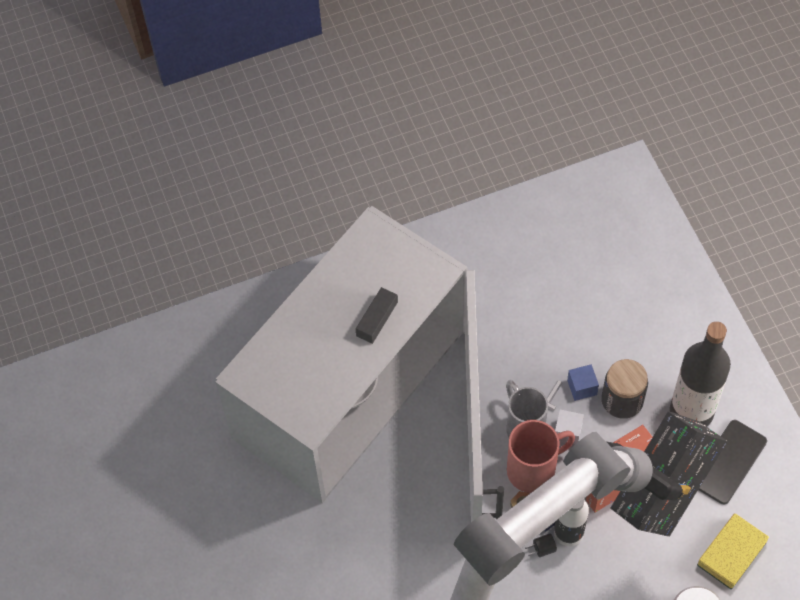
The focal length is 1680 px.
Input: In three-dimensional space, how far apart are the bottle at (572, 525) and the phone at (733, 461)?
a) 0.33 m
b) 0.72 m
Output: a
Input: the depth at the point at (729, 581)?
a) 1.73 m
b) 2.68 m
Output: b
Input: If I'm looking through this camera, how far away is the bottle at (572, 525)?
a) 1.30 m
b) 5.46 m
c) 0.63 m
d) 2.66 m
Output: d
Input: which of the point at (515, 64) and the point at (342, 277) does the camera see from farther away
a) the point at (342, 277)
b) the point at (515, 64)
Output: b
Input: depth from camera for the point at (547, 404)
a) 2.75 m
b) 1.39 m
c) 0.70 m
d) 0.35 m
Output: a
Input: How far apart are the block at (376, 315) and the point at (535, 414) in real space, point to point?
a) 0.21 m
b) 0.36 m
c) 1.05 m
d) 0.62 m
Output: b
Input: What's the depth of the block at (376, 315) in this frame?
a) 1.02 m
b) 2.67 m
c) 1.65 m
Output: b
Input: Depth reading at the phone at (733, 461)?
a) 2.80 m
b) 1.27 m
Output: a
